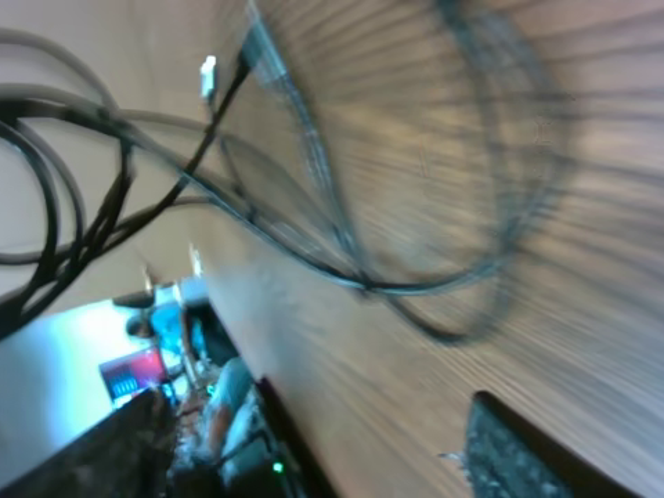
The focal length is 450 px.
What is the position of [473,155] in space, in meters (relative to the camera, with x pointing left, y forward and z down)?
(-0.045, 0.141, -0.029)

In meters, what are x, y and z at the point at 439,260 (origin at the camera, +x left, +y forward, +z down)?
(-0.041, 0.174, 0.005)

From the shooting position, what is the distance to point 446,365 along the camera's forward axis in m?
0.192

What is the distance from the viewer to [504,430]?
0.080m

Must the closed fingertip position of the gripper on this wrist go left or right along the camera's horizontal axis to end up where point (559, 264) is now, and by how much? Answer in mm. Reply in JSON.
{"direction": "right", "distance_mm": 65}

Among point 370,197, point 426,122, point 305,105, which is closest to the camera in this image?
point 426,122

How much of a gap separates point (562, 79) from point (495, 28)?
25 mm

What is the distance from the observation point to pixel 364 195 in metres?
0.211

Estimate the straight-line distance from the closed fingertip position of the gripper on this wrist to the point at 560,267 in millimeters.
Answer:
77

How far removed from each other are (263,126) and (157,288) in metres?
0.709

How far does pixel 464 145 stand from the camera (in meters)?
0.144

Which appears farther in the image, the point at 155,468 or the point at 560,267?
the point at 560,267

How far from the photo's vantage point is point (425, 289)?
0.189 metres

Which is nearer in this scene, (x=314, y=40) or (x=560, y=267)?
(x=560, y=267)

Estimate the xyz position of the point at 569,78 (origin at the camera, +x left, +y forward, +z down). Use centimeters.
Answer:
(-5.6, 10.6, -4.1)

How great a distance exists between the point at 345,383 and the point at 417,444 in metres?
0.084

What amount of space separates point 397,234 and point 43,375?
9.524ft

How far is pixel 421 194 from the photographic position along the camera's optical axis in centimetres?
17.2

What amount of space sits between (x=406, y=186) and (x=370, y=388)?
0.480 ft

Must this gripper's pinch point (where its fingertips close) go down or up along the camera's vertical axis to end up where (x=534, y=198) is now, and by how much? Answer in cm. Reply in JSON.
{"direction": "up", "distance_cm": 4.8}

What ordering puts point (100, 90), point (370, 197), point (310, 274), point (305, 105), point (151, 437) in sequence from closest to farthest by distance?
1. point (151, 437)
2. point (370, 197)
3. point (305, 105)
4. point (310, 274)
5. point (100, 90)

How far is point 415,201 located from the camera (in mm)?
176

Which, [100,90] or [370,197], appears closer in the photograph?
[370,197]

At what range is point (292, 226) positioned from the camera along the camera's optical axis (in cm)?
31.7

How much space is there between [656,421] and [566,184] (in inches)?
2.50

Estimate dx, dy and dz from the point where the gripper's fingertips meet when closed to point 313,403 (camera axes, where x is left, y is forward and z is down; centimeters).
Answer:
(1.6, 31.3, 10.6)

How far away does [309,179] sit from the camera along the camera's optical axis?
26.3 centimetres
